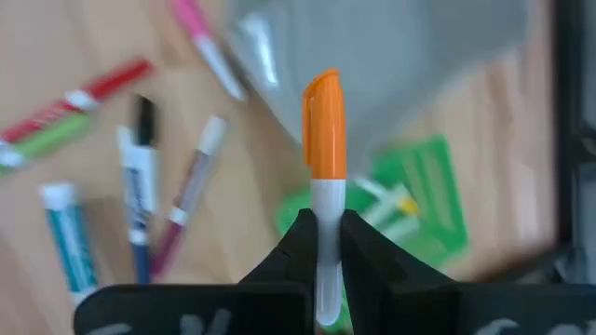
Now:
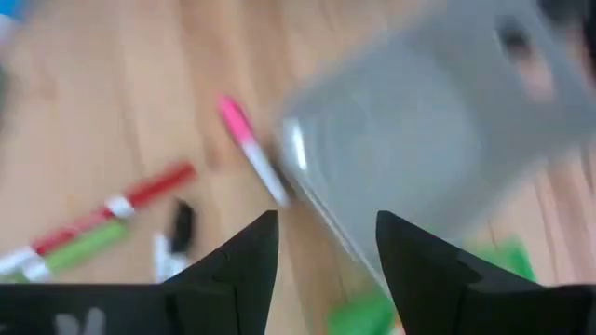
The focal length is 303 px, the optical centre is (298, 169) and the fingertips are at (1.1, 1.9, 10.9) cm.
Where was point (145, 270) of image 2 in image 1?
[113, 158]
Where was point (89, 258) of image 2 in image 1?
[59, 147]
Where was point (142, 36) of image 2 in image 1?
out of view
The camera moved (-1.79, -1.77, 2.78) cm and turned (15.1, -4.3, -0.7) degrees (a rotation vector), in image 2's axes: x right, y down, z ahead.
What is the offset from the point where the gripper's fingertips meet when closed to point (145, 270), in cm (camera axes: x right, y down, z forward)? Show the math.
In image 1: (113, 158)
Lens distortion: small
Without the rotation = (113, 158) rotated by (-15.1, 4.3, 0.7) degrees = (139, 236)
Shift in y = 236 - 270 = -34 px
Pixels from centre = 236 - 169 = 67 px
Depth = (focal length * move down - pixels from centre * move ahead) / shift = (303 * (-1.77) - 67 * 2.78) / (-34) = (-536.31 - 186.26) / (-34) = -722.57 / (-34) = 21.3 cm
Right of the camera ≈ -10.9 cm
Down from the camera ≈ 7.2 cm
From the fingertips = (right, down, depth) - fingertips = (-10.9, 7.2, 21.3) - (1.1, 1.9, 10.9) = (-12.0, 5.3, 10.4) cm
Is that point where the fingertips would close? no
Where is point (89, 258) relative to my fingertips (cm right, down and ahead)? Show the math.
In image 1: (59, 147)
Lens distortion: small
Without the rotation = (59, 147) rotated by (-15.1, 4.3, 0.7) degrees = (91, 224)
Shift in y = 224 - 258 = -34 px
Pixels from centre = 224 - 169 = 55 px
Depth = (focal length * move down - pixels from centre * move ahead) / shift = (303 * (-1.77) - 55 * 2.78) / (-34) = (-536.31 - 152.9) / (-34) = -689.21 / (-34) = 20.3 cm
Right of the camera ≈ -14.2 cm
Down from the camera ≈ 6.0 cm
From the fingertips = (right, down, depth) - fingertips = (-14.2, 6.0, 20.3) - (1.1, 1.9, 10.9) = (-15.3, 4.1, 9.4) cm
Is that point where the fingertips would close? no
